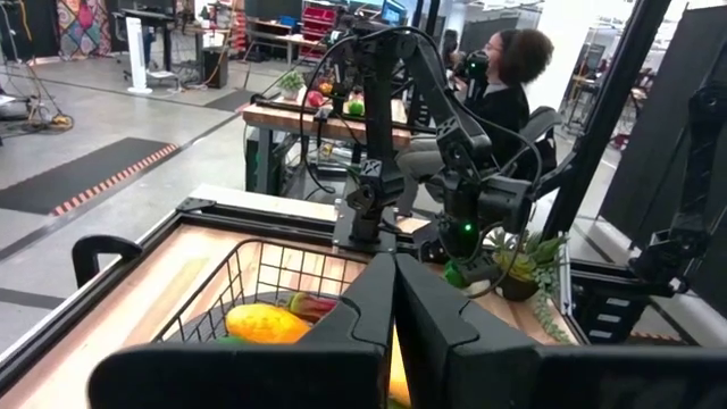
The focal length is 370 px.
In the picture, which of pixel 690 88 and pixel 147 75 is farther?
pixel 147 75

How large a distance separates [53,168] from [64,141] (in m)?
0.602

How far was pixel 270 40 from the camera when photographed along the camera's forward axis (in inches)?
205.08

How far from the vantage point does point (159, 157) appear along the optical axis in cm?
310.0

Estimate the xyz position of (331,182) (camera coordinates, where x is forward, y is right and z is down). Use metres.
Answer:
(2.840, -0.267, -0.193)

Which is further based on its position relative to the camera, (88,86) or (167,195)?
(88,86)

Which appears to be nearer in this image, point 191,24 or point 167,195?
point 167,195

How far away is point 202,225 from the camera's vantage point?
2.368ft

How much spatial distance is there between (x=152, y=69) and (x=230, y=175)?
316.7 cm

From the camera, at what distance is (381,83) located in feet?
2.056

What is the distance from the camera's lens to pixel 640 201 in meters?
2.696

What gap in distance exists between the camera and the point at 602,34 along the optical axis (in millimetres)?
4352

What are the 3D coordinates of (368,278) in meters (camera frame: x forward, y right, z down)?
(0.086, 0.001, 0.017)

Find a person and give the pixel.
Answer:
(499,78)

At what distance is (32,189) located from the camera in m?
2.359

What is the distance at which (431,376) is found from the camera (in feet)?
0.224

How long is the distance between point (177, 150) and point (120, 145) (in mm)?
453

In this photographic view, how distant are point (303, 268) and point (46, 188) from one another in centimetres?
264.4
